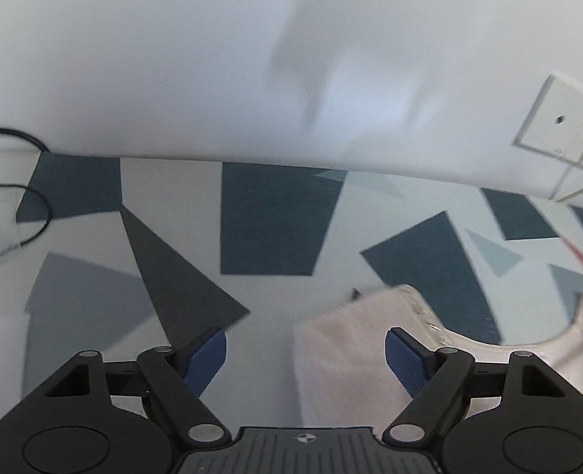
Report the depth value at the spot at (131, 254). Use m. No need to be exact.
0.22 m

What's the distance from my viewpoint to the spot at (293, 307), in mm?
214 mm

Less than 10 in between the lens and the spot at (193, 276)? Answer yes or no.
yes

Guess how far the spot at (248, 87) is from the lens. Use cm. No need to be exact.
25 cm

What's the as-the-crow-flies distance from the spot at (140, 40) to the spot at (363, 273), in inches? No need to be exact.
10 in

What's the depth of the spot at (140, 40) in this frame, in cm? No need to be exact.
21 cm

